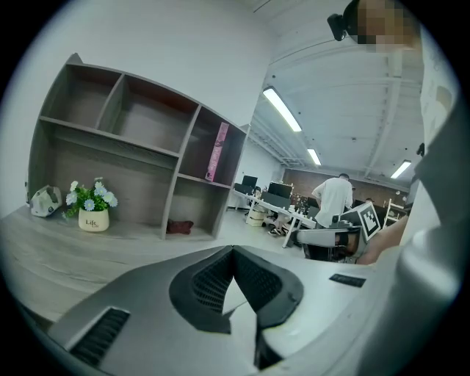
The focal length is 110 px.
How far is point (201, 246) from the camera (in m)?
0.44
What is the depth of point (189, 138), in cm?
48.3
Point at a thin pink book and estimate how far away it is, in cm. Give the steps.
Position in the image: (217, 152)
Edge pixels: (208, 180), (225, 122)
Span in the image = sqrt((225 - 208)^2 + (180 - 122)^2) = 60 px
Actual span ≈ 24.4 cm
Distance from the camera = focal length * actual span / span in the image = 110 * 24.4 / 60 = 44.7 cm
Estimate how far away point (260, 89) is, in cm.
66.2
